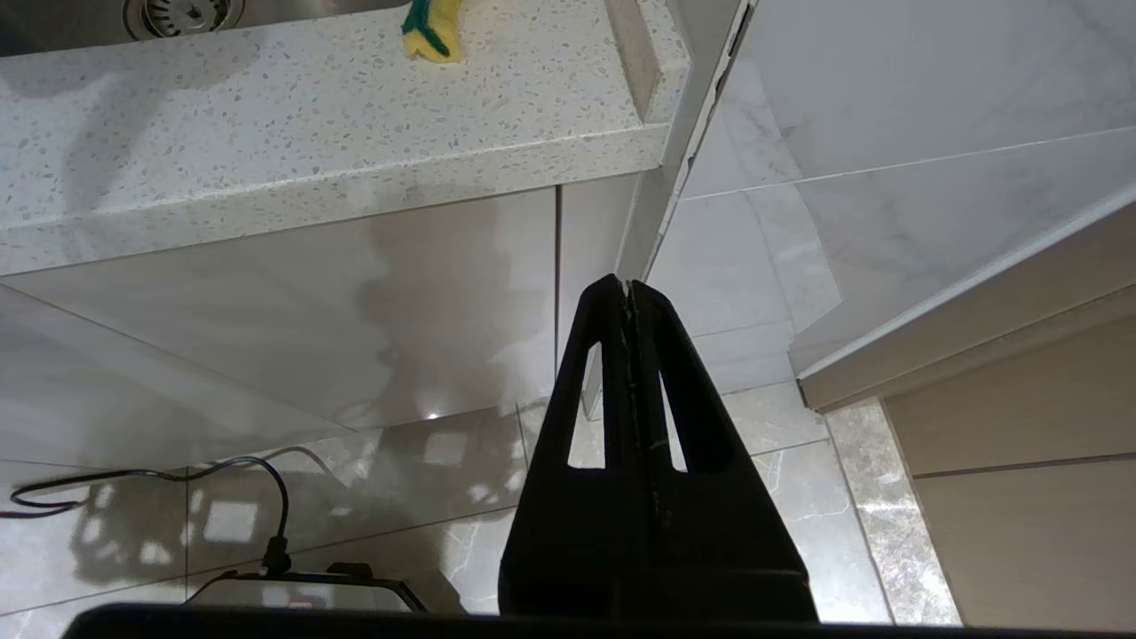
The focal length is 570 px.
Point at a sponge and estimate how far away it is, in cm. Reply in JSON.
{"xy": [423, 27], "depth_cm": 28.3}
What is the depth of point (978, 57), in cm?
28.0
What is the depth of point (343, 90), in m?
0.294
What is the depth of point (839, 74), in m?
0.273
